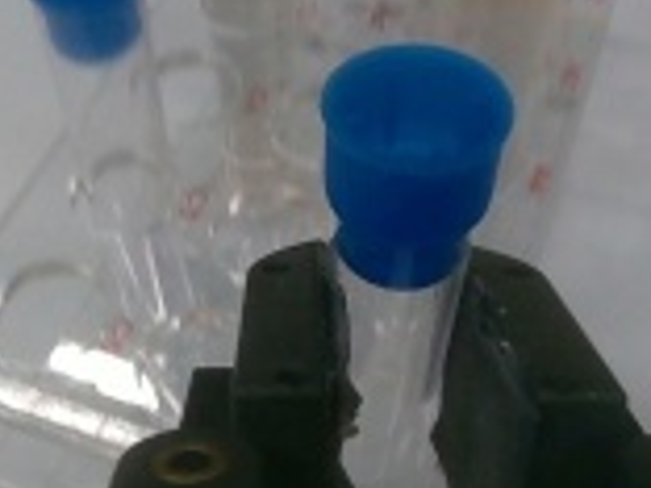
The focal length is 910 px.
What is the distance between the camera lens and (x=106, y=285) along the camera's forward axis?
13.3 cm

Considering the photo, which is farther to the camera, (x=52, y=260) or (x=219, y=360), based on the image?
(x=52, y=260)

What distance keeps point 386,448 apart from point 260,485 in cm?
2.7

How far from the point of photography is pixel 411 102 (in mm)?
73

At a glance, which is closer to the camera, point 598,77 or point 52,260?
point 52,260

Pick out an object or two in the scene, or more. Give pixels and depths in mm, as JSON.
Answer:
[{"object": "rack", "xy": [43, 381], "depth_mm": 122}, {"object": "blue-capped tube", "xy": [415, 160], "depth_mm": 70}]

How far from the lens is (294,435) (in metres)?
0.075

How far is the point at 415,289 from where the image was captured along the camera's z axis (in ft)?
0.268

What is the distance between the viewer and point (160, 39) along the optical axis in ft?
0.532

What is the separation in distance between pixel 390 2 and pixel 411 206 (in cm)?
10.2

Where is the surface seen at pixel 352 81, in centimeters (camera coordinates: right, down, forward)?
(0.2, -1.3, 7.4)

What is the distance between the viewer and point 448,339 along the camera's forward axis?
0.095 m

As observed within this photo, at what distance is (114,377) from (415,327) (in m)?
0.051

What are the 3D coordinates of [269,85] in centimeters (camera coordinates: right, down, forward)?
(-1.0, -2.7, 15.7)

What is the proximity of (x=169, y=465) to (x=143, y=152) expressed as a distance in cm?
6.5

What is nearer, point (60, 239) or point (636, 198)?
point (60, 239)

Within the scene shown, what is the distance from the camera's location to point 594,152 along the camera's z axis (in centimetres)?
24.1

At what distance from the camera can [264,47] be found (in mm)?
162
